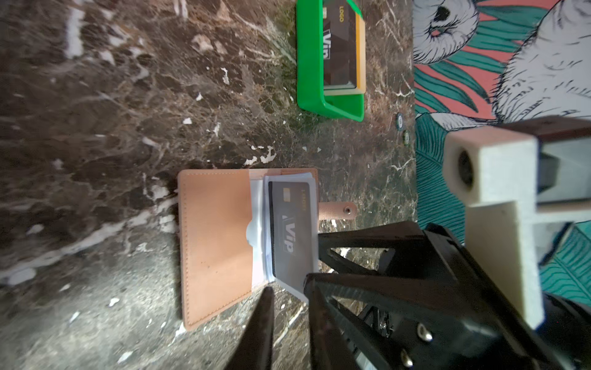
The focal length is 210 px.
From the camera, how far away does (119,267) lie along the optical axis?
12.4 cm

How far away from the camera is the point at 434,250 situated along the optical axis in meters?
0.132

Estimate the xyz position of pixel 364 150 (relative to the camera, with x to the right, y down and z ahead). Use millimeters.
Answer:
(131, -45, 362)

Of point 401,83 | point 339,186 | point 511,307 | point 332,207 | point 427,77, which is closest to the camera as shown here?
point 511,307

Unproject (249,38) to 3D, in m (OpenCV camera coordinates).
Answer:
(-0.037, -0.120, 0.190)

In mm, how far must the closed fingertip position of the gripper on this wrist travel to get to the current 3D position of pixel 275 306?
141

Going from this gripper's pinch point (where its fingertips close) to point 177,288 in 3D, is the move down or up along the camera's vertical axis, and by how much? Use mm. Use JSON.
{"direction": "down", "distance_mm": 22}

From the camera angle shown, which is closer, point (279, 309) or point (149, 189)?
point (149, 189)

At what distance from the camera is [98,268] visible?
118 millimetres

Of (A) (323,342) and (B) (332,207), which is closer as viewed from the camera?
(A) (323,342)

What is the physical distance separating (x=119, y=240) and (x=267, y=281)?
12.2cm

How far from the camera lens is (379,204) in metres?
0.410

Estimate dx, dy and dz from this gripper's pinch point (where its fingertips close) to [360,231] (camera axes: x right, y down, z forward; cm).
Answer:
(5.4, -1.4, 6.0)

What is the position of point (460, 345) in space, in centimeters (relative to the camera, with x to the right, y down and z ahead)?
(8.0, 7.3, 9.7)

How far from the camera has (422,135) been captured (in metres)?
0.650

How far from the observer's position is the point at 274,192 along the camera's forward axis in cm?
19.2

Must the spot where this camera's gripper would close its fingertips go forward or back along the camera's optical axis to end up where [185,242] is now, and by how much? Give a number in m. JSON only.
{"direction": "forward", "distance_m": 0.048}

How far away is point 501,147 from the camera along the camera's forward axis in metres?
0.085

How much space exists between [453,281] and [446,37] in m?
0.737

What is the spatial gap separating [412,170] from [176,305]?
0.603m

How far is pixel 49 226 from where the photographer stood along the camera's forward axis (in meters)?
0.105

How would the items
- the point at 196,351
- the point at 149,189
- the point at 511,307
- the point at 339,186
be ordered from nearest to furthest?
the point at 511,307
the point at 149,189
the point at 196,351
the point at 339,186

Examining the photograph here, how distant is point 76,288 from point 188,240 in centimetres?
5.7

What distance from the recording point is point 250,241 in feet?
0.597

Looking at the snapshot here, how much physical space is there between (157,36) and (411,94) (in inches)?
24.00

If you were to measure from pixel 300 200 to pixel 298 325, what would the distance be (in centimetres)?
16.0

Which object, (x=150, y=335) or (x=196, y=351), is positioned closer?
(x=150, y=335)
